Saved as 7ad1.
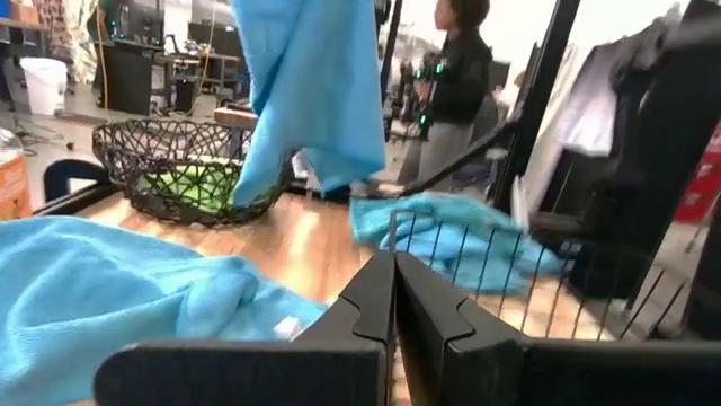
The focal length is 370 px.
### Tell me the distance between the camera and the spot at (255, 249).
The spot at (255, 249) has a depth from the camera of 512 mm.

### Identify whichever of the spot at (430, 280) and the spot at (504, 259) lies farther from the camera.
Of the two, the spot at (430, 280) and the spot at (504, 259), the farther is the spot at (504, 259).

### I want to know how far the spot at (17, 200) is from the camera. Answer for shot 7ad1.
From where the picture was taken, the spot at (17, 200) is about 326 mm away.

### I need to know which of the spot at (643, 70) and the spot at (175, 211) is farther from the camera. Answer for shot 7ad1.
Between the spot at (643, 70) and the spot at (175, 211), the one lying at greater depth is the spot at (643, 70).

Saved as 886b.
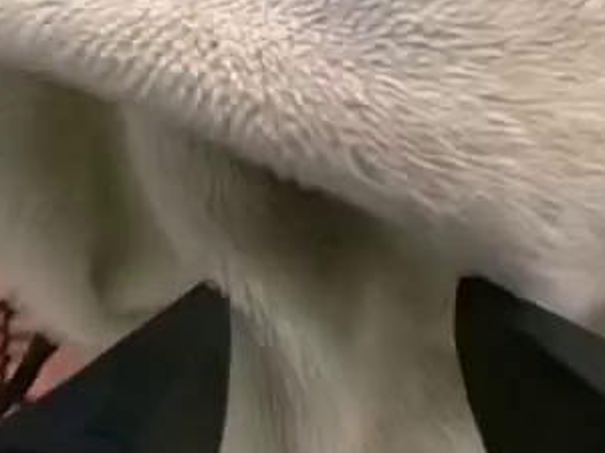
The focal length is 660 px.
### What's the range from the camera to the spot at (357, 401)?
The photo places the spot at (357, 401) at a depth of 116 mm.

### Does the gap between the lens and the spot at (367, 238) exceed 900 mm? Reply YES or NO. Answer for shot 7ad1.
NO

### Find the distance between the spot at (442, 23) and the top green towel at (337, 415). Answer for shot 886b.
The real-world distance between the spot at (442, 23) and the top green towel at (337, 415) is approximately 68 mm.

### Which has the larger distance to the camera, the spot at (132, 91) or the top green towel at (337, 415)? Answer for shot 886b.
From the camera's viewpoint, the farther of the spot at (132, 91) and the top green towel at (337, 415) is the top green towel at (337, 415).

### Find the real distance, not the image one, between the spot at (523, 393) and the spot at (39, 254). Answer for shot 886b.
Going straight from the spot at (523, 393) to the spot at (39, 254) covers 99 mm.

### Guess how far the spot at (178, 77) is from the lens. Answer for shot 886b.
The estimated depth of the spot at (178, 77) from the camera is 84 mm.

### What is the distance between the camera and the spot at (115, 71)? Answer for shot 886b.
The spot at (115, 71) is at a depth of 84 mm.

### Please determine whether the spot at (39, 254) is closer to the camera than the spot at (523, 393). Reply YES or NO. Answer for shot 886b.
NO

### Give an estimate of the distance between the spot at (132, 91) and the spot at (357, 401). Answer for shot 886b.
The distance of the spot at (132, 91) from the spot at (357, 401) is about 65 mm.

